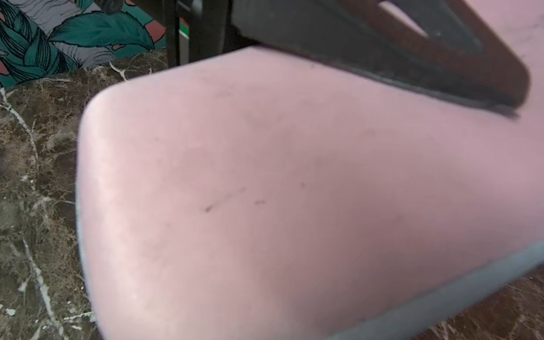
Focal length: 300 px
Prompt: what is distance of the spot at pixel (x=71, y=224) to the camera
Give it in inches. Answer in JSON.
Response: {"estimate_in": 10.8}

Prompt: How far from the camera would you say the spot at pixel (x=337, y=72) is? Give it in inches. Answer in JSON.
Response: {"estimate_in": 3.1}

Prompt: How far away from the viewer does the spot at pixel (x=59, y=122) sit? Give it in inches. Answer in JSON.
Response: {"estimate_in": 13.7}

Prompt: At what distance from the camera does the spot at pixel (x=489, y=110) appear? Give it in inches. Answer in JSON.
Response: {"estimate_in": 3.2}

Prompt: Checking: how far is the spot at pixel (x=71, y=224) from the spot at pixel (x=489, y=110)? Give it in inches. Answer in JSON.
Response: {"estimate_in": 12.8}

